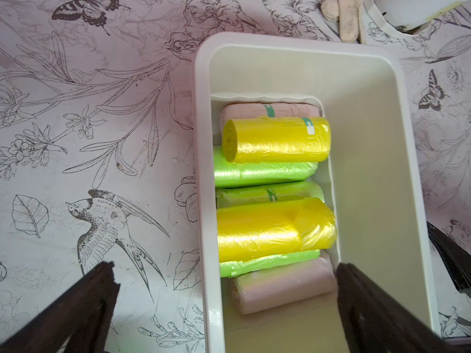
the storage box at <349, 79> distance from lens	26.1 cm
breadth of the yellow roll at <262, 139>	4.6 cm
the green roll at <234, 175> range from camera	26.7 cm
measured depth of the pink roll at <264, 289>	27.0 cm
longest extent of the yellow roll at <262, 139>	12.6 cm
